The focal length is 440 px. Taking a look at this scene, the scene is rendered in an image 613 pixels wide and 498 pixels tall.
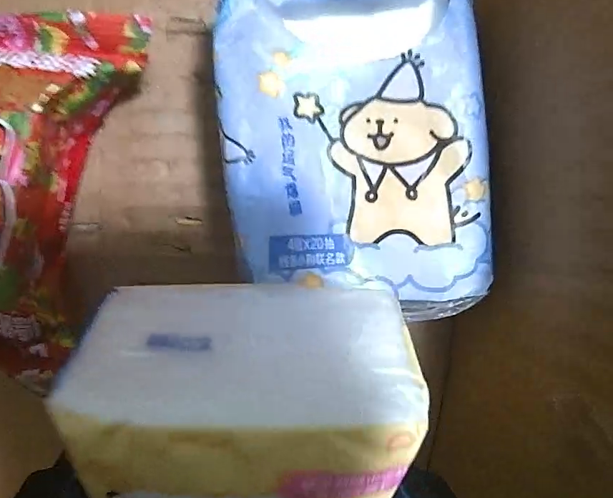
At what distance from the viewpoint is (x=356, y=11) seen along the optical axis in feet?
0.312

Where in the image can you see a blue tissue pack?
[366,150]

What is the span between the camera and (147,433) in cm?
6.0

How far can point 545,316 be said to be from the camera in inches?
4.15

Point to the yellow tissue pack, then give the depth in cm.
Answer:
[237, 437], 6.2 cm

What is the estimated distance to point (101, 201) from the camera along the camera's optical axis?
12.2cm

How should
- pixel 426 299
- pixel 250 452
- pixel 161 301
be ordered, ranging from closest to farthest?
1. pixel 250 452
2. pixel 161 301
3. pixel 426 299

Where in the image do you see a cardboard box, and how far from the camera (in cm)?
(594, 257), 8.8 cm

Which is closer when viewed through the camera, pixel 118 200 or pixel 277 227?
pixel 277 227

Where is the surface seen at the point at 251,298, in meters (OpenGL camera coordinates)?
(-0.011, -0.010, -0.089)

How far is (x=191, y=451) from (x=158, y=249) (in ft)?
0.248

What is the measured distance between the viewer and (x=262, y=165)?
97mm

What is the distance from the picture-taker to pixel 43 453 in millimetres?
125

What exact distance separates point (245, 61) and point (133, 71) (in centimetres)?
3.3

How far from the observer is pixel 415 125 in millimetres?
102

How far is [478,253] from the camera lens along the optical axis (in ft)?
0.351

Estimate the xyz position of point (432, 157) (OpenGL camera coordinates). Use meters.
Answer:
(0.031, 0.023, -0.103)

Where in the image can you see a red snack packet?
(0, 185)

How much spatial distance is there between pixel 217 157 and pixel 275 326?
2.50 inches

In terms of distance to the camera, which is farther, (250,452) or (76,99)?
(76,99)

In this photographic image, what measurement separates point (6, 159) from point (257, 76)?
65 millimetres
